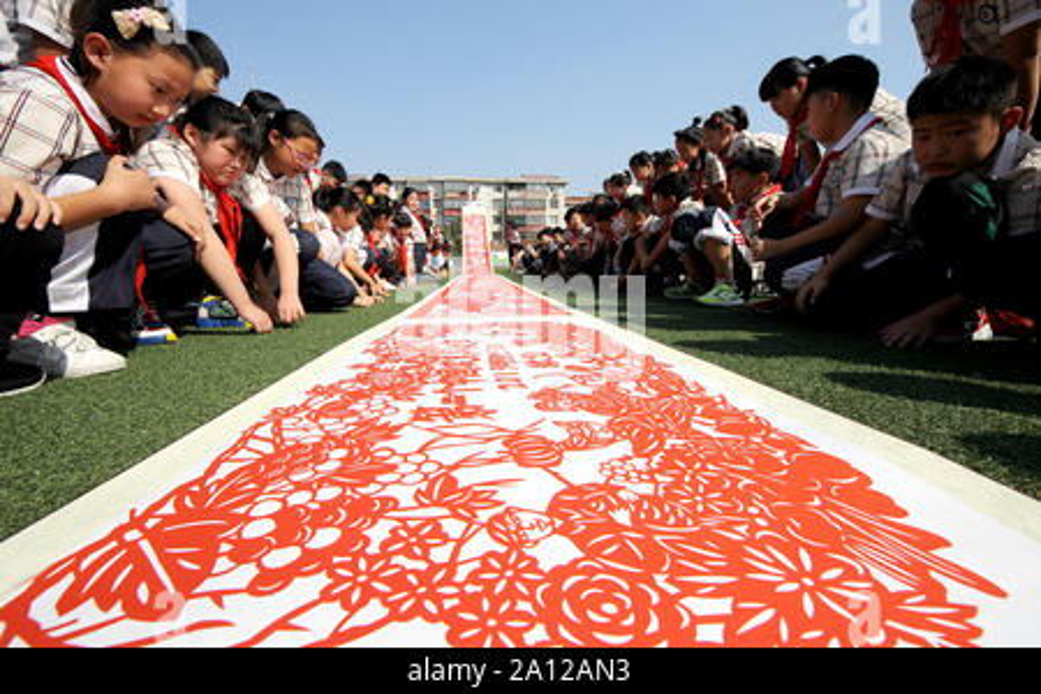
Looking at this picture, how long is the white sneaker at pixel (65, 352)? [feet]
Around 0.7 ft long.

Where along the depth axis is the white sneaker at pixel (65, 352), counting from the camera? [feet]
The white sneaker at pixel (65, 352) sits about 3.9 ft away.

